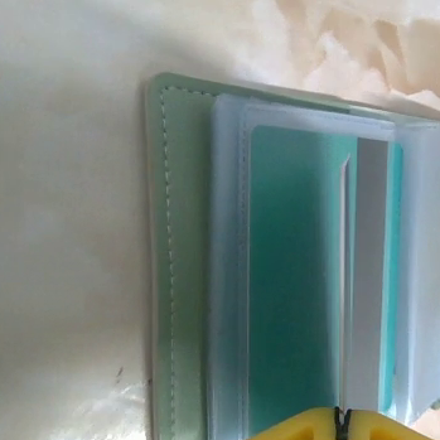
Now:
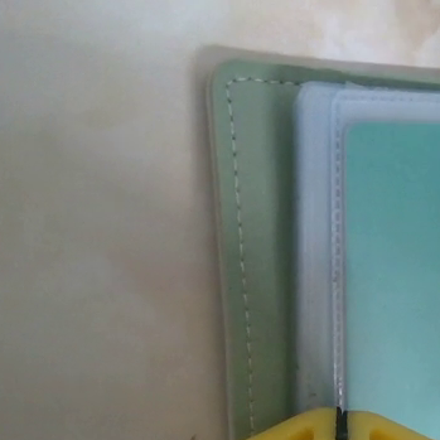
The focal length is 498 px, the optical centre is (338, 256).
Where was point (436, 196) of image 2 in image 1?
[318, 186]
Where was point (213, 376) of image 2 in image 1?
[141, 319]
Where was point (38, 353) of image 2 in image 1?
out of view
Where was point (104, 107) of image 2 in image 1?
[63, 99]
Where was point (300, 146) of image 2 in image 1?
[216, 140]
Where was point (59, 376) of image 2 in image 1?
[14, 309]
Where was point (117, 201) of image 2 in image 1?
[70, 172]
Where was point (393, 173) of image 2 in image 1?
[286, 166]
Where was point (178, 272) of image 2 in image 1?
[115, 232]
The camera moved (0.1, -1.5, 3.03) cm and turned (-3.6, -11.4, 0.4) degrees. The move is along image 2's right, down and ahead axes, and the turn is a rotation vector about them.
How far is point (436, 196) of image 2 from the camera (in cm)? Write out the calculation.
In image 1: (318, 186)
Lens distortion: small
Without the rotation = (318, 186) rotated by (3.6, 11.4, -0.4) degrees = (418, 152)
Parallax in y = 152 - 196 = -44 px
Pixels from centre = 152 - 256 = -104 px
Depth = (focal length * move down - pixels from centre * move ahead) / parallax = (498 * (-1.5) - (-104) * 3.03) / (-44) = (-747 - (-315.12)) / (-44) = -431.88 / (-44) = 9.8 cm
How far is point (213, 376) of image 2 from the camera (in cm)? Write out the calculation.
In image 1: (141, 319)
Lens distortion: small
Without the rotation = (141, 319) rotated by (3.6, 11.4, -0.4) degrees = (250, 286)
Parallax in y = 286 - 376 = -90 px
Pixels from centre = 286 - 256 = 30 px
Depth = (focal length * move down - pixels from centre * move ahead) / parallax = (498 * (-1.5) - 30 * 3.03) / (-90) = (-747 - 90.9) / (-90) = -837.9 / (-90) = 9.3 cm
